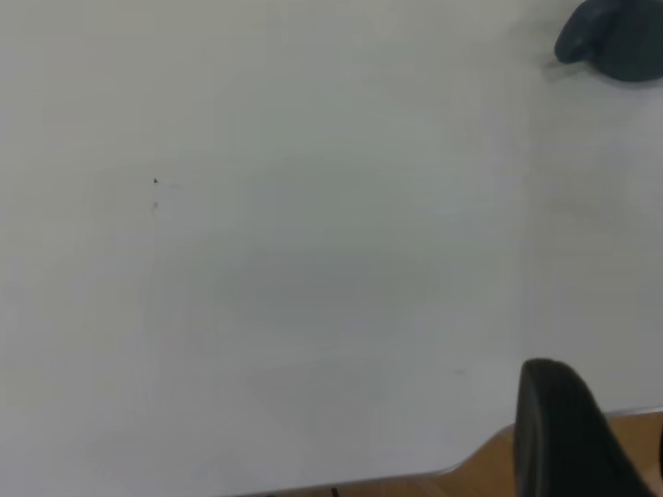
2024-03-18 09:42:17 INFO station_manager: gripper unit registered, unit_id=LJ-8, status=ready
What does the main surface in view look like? A smooth, pale grey-white tabletop
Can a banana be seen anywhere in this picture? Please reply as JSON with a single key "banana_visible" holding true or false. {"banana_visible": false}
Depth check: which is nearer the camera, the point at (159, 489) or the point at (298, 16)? The point at (159, 489)
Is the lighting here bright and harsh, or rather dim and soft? Rather dim and soft
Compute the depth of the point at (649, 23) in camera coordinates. Around 51 centimetres
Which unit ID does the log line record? LJ-8
